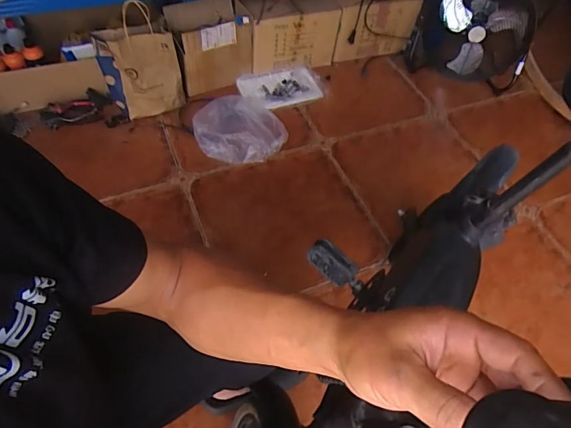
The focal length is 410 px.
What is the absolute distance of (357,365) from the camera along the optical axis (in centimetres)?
23.9

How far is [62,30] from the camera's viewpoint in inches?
54.18

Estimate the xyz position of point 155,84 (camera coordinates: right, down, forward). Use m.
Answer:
(-0.424, -0.423, 1.330)

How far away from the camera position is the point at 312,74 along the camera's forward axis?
4.984 ft

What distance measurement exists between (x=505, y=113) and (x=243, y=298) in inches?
62.57

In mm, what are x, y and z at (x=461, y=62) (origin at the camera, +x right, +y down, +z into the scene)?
(675, -579, 1565)

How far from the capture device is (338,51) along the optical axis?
161.2 cm

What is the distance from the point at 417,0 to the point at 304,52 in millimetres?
479

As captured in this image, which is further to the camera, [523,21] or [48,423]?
[523,21]

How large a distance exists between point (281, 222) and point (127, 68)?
2.196 ft

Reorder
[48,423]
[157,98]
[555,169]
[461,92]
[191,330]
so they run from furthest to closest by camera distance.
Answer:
[461,92], [157,98], [555,169], [191,330], [48,423]

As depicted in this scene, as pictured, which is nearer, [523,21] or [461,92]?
[523,21]

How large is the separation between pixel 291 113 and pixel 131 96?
21.14 inches

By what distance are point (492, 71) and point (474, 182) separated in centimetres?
96.1

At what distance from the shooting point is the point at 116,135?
51.70 inches

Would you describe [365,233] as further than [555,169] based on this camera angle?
Yes

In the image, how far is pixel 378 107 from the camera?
1.51m

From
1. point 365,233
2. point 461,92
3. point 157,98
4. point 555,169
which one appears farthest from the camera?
point 461,92

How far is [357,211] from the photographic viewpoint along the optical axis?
1.26 metres

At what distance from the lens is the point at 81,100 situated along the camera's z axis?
132.9 centimetres

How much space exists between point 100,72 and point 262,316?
3.958ft

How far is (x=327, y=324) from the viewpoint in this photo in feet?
0.91

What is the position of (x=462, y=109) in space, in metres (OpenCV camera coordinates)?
(0.669, -0.396, 1.546)
